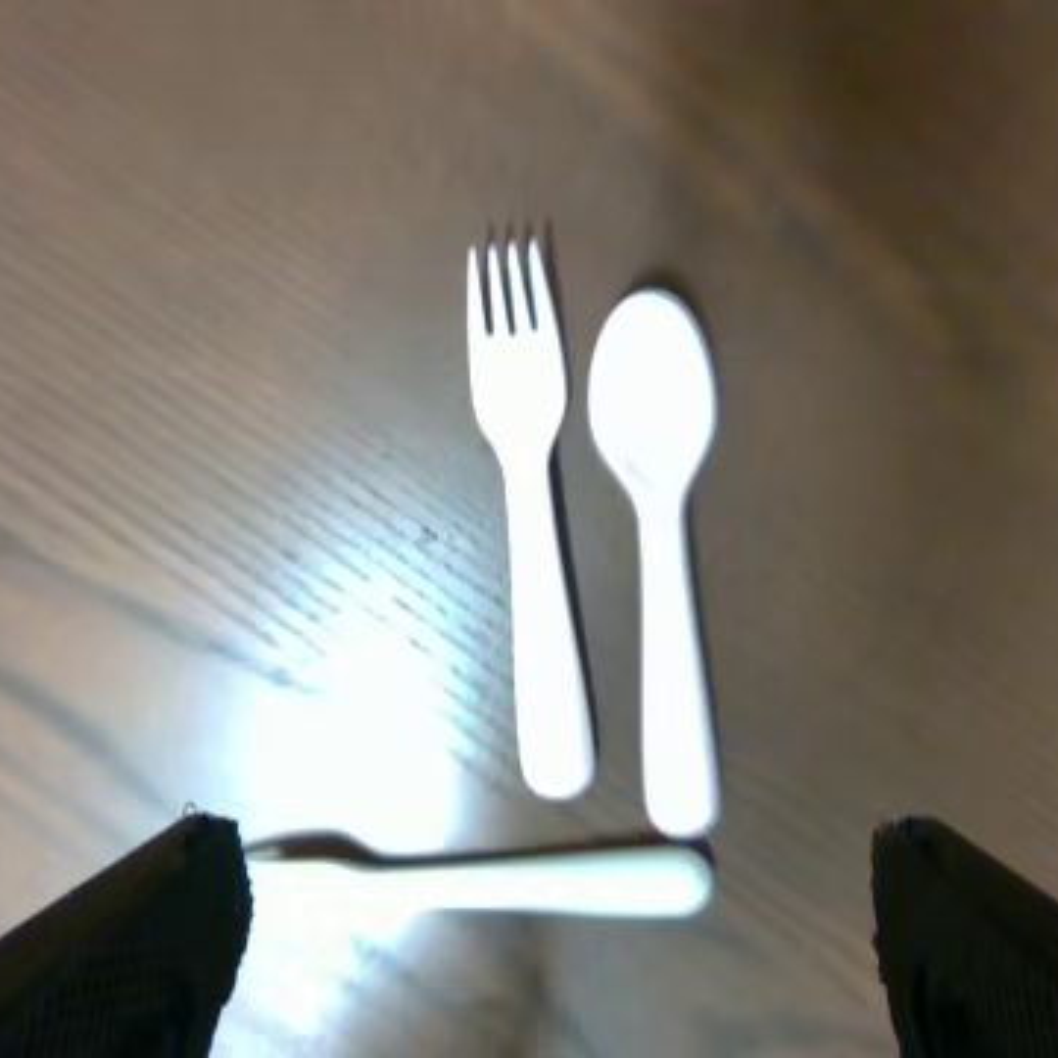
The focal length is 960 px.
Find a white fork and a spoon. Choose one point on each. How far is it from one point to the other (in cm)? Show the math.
White fork: at (515, 342), depth ~ 26.1 cm
Spoon: at (650, 371), depth ~ 25.9 cm
Offset in the image plane ~ 3.8 cm
Depth offset = 26.1 - 25.9 = 0.2 cm
Straight-line distance = sqrt(offset in the image plane**2 + depth offset**2) = sqrt(3.8**2 + 0.2**2) = 3.8 cm
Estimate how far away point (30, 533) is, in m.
0.281
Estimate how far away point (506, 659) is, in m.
0.284
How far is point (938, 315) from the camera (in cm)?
25.7
